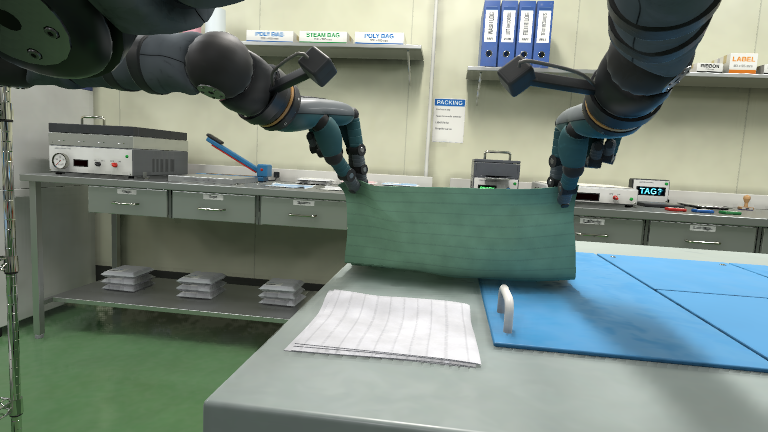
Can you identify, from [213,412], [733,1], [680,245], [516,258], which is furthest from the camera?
[733,1]

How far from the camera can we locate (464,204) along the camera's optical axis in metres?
0.609

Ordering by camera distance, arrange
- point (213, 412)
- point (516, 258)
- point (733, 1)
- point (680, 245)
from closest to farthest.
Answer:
1. point (213, 412)
2. point (516, 258)
3. point (680, 245)
4. point (733, 1)

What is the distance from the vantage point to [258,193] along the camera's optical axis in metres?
2.261

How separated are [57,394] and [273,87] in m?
2.095

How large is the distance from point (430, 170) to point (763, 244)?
1.581 m

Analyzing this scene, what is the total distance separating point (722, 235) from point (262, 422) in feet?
7.471

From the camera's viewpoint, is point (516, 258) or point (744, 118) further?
point (744, 118)

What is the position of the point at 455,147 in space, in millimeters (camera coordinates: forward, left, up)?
(2818, -410, 393)

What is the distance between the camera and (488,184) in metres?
2.394

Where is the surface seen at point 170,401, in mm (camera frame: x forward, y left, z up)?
(1973, 858, -745)

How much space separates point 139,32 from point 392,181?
2.608m

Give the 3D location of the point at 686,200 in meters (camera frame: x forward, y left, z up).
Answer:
(2.632, -1.621, 0.083)

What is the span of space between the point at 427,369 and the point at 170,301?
2.563 meters

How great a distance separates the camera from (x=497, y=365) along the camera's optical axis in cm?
38.2

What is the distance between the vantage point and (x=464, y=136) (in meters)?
2.805

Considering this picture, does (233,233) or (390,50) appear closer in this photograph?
(390,50)

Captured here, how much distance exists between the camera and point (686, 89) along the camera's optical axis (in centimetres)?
262.6

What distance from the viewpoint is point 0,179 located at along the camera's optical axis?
2.471m

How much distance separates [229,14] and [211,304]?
5.551ft

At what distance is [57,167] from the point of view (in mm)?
2451

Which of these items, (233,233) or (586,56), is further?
(233,233)

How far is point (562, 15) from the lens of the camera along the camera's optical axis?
8.758 ft
